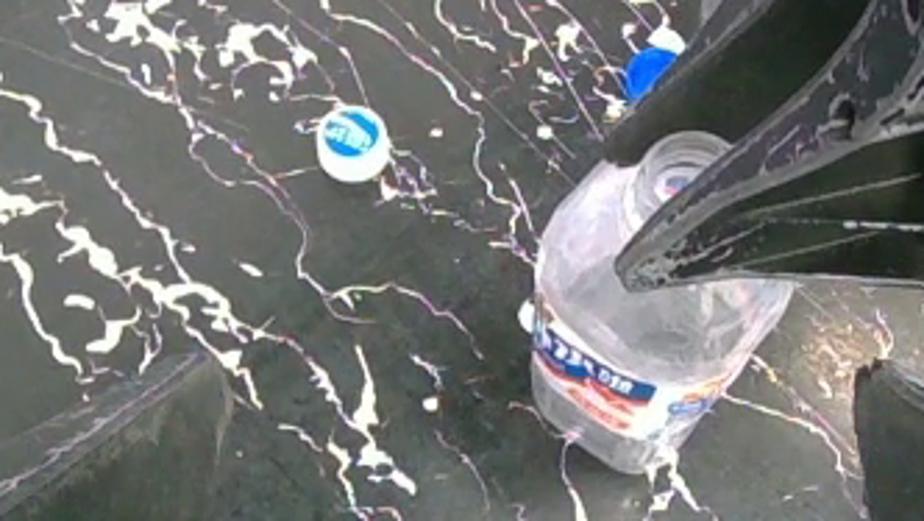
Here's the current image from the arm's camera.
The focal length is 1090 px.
Q: If you set aside whichever of the white cap at column 354, row 135 and the bottle at column 627, row 363 is farther from the camera, is the bottle at column 627, row 363 what remains?
A: yes
Q: If this photo were mirrored top-to-bottom, would the white cap at column 354, row 135 appear on the right or left of the bottle at column 627, row 363?
A: left
Q: If a tool sweeps the white cap at column 354, row 135 rightward in the camera image, does the white cap at column 354, row 135 get closer to the bottle at column 627, row 363?
A: yes
Q: A scan reads the image's pixels row by row starting from the top. Which does it reach first, the bottle at column 627, row 363 or the white cap at column 354, row 135?
A: the white cap
Q: Should the photographer's focus distance for the white cap at column 354, row 135 be set nearer or farther compared with that for the bottle at column 627, row 363?
A: farther
